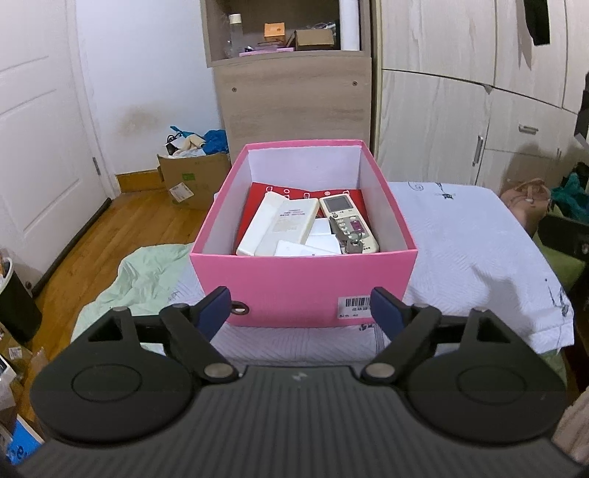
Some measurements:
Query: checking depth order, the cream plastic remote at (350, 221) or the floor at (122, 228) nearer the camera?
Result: the cream plastic remote
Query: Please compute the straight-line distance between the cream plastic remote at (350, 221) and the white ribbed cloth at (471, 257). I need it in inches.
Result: 8.0 inches
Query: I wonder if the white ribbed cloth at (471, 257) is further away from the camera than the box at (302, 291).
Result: yes
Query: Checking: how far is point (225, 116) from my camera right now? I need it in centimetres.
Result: 79.9 centimetres
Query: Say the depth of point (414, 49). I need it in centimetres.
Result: 60.1 centimetres
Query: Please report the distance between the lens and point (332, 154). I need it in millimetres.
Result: 475 millimetres
